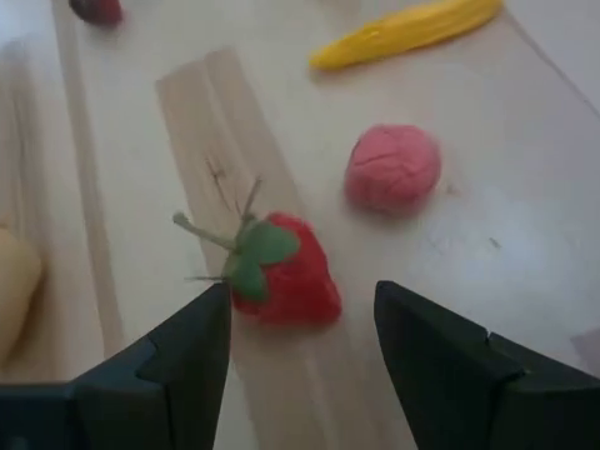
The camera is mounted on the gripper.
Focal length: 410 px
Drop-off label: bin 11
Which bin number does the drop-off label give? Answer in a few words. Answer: Bin 11
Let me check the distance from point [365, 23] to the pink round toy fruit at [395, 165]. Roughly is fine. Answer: 3 in.
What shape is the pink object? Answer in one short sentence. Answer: The pink object is roughly round, like a ball.
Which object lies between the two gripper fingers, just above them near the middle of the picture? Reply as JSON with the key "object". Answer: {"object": "strawberry"}
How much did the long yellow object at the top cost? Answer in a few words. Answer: Can't tell from the photo.
